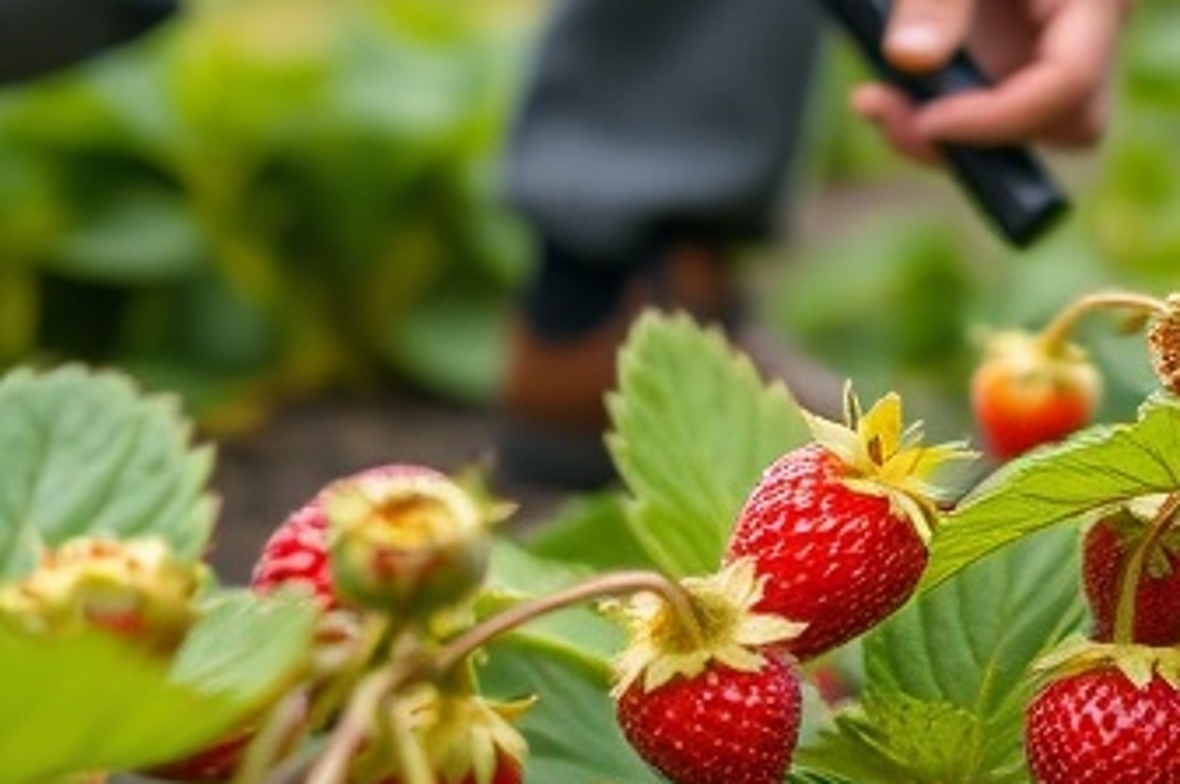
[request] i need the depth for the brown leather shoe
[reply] 2.08 metres
